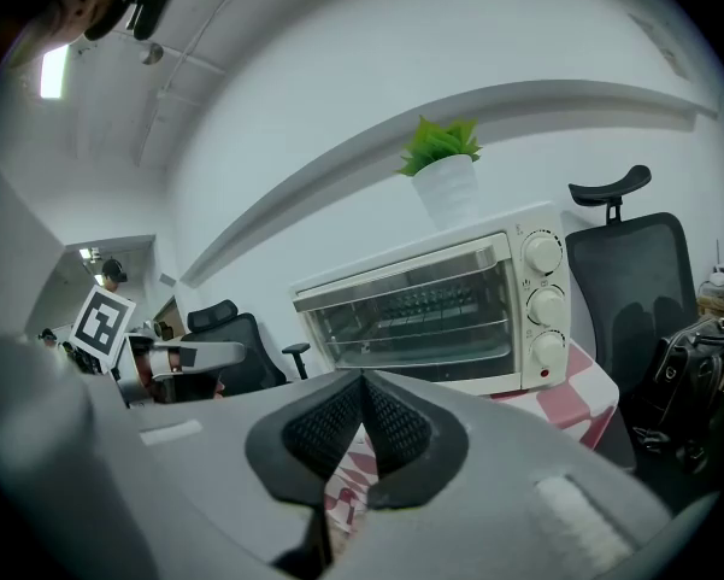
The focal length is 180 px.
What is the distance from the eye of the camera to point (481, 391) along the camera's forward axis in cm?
22.6

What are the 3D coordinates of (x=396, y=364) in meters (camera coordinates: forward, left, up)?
(0.299, -0.060, -0.129)

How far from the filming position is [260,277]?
113.8 centimetres

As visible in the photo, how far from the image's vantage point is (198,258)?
128.0cm

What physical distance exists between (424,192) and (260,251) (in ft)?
3.686

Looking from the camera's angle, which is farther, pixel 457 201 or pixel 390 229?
pixel 390 229

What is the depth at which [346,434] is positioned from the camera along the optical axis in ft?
0.288

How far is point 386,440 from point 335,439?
0.027 m

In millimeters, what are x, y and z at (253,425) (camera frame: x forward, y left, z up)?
(50, 38, -47)

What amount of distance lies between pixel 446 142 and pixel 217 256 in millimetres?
1808

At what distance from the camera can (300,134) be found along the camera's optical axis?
2.081 feet

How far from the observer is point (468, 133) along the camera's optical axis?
0.190m

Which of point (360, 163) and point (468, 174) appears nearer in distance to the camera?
point (468, 174)

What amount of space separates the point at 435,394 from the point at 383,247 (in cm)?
73.3

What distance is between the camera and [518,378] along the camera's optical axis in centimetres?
19.6

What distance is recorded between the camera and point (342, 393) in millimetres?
84

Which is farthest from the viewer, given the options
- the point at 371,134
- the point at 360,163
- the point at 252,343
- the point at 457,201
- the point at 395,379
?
the point at 252,343

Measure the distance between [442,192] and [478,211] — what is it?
62mm

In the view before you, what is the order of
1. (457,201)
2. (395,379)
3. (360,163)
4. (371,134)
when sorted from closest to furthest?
(395,379)
(457,201)
(371,134)
(360,163)

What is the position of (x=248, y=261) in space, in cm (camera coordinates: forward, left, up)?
(115.9, 79.9, 20.0)

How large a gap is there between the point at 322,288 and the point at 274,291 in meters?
0.970

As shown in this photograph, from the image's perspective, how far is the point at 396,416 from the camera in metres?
0.073

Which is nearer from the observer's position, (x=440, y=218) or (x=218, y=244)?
(x=440, y=218)
